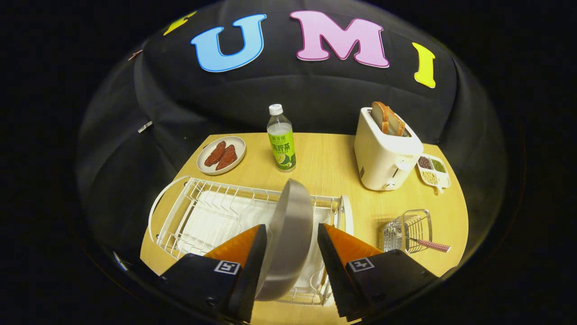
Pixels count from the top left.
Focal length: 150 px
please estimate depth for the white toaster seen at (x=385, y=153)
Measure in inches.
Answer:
10.0
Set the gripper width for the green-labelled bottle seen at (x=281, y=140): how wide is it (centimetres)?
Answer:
5.6
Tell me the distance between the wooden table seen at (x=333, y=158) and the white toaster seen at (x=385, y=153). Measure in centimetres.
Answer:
21.6
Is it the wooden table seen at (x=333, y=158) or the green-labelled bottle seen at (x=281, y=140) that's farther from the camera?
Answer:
wooden table
